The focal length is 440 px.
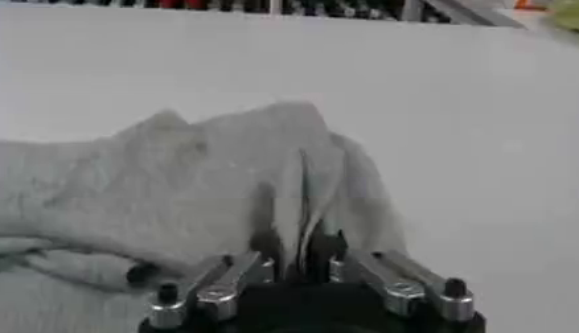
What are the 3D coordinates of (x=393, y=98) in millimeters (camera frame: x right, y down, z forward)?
(97, -63, 407)

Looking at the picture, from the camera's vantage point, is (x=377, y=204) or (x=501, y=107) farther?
(x=501, y=107)

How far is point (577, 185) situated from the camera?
1.032 feet

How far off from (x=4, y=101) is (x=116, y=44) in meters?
0.14

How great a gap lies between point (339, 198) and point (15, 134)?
0.763 feet

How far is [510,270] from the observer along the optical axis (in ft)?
0.79

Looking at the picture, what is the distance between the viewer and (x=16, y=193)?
24.4 cm

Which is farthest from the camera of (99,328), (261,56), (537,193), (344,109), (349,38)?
(349,38)

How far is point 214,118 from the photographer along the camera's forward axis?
316 millimetres

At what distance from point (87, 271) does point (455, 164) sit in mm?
253

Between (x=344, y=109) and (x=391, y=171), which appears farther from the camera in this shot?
(x=344, y=109)

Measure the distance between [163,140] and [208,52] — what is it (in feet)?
0.65

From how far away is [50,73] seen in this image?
387mm

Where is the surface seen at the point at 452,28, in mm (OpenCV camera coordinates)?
(230, -195, 610)

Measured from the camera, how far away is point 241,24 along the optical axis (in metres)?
0.54

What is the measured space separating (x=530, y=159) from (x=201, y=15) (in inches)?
16.18

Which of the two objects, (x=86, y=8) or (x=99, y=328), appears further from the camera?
(x=86, y=8)

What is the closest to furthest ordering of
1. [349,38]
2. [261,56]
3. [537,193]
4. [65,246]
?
[65,246]
[537,193]
[261,56]
[349,38]

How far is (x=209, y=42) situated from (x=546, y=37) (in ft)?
1.58

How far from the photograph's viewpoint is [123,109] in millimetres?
345

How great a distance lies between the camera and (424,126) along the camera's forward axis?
368 millimetres

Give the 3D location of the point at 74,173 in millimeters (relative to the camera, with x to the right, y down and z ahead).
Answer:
(-130, 4, 264)

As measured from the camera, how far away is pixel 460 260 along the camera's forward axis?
9.62 inches
